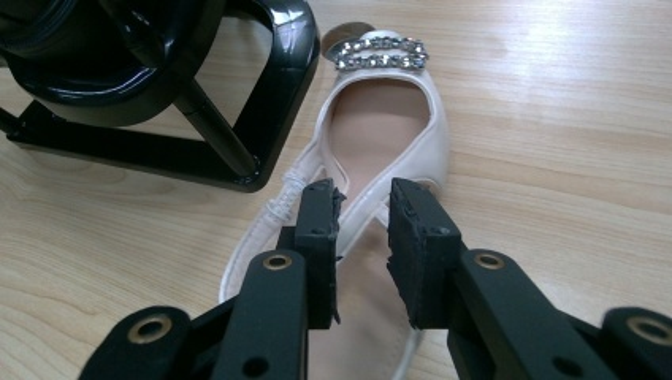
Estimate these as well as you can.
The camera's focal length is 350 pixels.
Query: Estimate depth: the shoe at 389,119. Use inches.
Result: Depth: 8.2 inches.
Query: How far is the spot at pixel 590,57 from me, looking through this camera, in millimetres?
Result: Its depth is about 230 millimetres.
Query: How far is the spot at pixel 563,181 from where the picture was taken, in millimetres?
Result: It's about 194 millimetres away.
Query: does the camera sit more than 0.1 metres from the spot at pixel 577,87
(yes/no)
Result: Yes.
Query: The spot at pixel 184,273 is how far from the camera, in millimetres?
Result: 218 millimetres from the camera.
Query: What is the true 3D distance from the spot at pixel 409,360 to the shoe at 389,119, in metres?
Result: Straight line: 0.133 metres.
